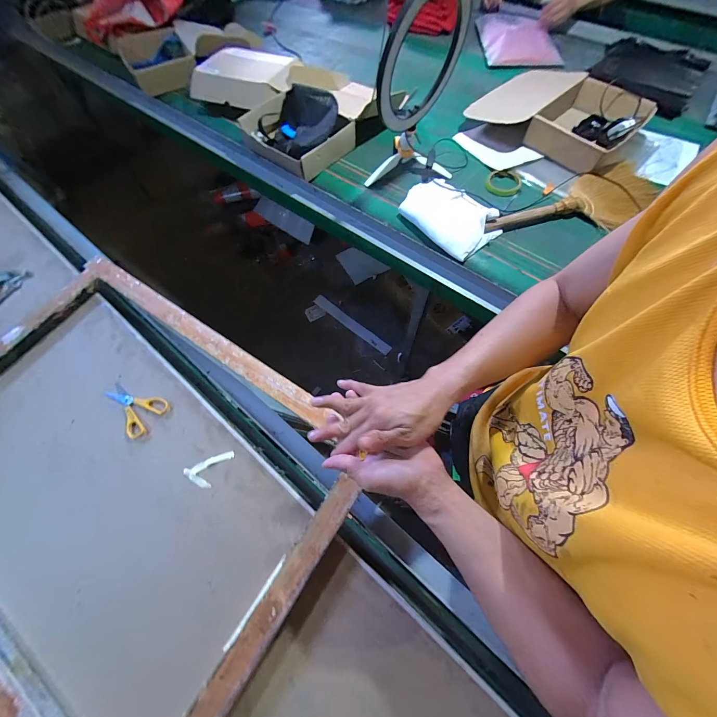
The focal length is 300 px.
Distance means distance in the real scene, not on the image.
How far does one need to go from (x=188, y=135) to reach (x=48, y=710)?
4.094 feet

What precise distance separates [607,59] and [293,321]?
1578mm

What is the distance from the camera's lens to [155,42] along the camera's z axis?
98.9cm

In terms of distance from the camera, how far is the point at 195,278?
1640mm

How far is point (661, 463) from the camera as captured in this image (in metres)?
0.18

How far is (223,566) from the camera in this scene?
44.9 centimetres

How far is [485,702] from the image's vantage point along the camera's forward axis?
1.233ft

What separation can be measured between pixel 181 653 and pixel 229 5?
1.81 m

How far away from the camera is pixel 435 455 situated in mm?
356

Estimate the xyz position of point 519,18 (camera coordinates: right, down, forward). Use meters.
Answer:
(0.586, -1.235, 1.106)

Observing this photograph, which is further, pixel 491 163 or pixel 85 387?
pixel 491 163

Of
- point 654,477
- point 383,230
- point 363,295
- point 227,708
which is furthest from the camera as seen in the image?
point 363,295

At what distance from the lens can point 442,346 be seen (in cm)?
160.2

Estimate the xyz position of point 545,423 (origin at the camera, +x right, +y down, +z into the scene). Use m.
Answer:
(0.198, 0.069, 0.323)

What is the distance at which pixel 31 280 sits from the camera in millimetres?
661

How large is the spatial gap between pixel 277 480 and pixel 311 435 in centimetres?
16.1

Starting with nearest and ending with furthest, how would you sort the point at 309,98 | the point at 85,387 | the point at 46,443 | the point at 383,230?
the point at 46,443, the point at 85,387, the point at 383,230, the point at 309,98

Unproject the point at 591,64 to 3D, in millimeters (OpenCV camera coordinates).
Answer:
(814, -1029, 1064)

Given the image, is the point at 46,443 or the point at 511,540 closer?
the point at 511,540

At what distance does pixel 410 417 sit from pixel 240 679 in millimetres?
386

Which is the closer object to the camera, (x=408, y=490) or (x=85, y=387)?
(x=408, y=490)

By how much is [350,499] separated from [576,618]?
0.28 metres

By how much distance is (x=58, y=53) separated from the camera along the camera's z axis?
994 millimetres
